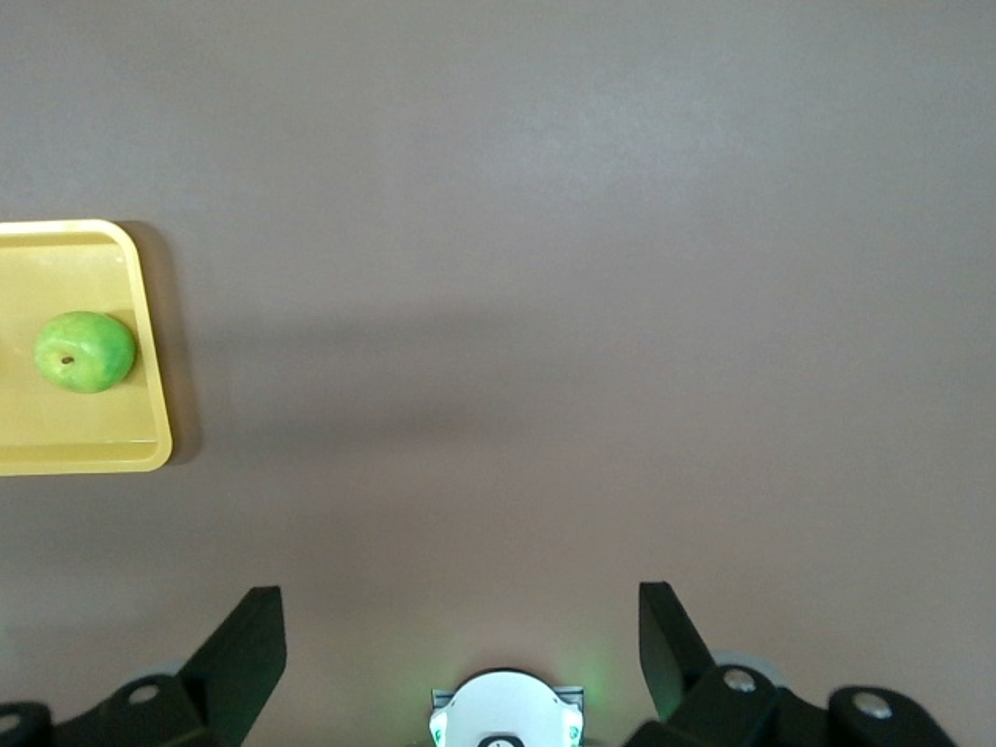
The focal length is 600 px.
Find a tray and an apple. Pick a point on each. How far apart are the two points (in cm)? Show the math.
Tray: at (78, 265), depth ≈ 61.5 cm
Apple: at (86, 352), depth ≈ 57.5 cm
Difference in the image plane ≈ 9.9 cm
Depth difference = 61.5 - 57.5 = 4.0 cm
Straight-line distance = sqrt(difference in the image plane^2 + depth difference^2) = sqrt(9.9^2 + 4.0^2) = 10.7 cm
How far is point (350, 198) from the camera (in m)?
0.595
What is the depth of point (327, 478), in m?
0.675
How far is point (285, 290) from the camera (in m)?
0.621
